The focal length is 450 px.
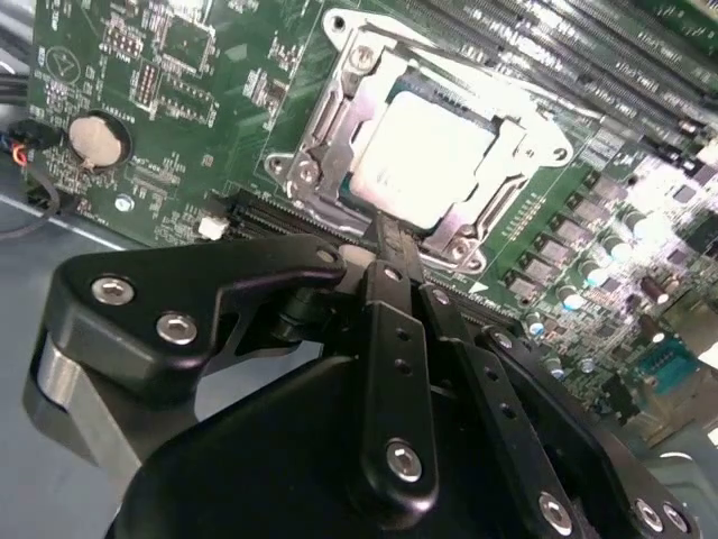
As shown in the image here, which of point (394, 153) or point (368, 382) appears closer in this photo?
point (368, 382)

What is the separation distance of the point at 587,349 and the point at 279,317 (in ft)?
0.568

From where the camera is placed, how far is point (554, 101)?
159 mm

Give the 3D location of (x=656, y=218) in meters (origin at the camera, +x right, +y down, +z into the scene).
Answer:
(0.123, -0.020, 0.181)

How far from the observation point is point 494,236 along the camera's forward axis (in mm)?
189

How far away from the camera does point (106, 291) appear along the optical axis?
0.072 metres

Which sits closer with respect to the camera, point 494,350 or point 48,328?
point 48,328

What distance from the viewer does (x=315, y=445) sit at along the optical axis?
7.0 cm

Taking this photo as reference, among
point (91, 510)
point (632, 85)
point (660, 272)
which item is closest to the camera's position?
point (632, 85)

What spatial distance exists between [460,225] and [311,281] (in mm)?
91

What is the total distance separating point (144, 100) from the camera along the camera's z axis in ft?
0.552

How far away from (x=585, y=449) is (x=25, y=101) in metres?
0.229

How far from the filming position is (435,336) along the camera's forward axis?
0.362 ft

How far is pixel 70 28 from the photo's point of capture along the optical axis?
0.515 feet

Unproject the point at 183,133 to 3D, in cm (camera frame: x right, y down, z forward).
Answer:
(-6.8, -5.2, 17.4)

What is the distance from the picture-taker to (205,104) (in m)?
0.168

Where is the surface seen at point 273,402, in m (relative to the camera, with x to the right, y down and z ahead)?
(-0.014, 0.023, 0.074)

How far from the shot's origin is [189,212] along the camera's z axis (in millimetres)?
191

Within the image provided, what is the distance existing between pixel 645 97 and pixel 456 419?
13.7 cm

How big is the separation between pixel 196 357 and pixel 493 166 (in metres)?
0.134

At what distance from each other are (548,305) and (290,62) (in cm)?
15.3

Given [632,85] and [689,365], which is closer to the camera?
[632,85]

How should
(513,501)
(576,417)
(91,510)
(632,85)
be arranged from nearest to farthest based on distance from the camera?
(513,501) → (576,417) → (632,85) → (91,510)
